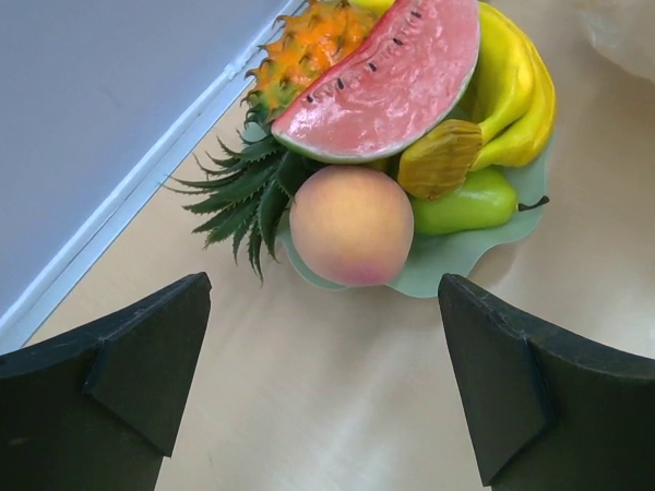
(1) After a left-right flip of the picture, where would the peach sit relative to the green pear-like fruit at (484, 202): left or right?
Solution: right
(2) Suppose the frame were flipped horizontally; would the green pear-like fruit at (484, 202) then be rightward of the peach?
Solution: no
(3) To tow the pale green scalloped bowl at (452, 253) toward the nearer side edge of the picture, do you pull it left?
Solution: no
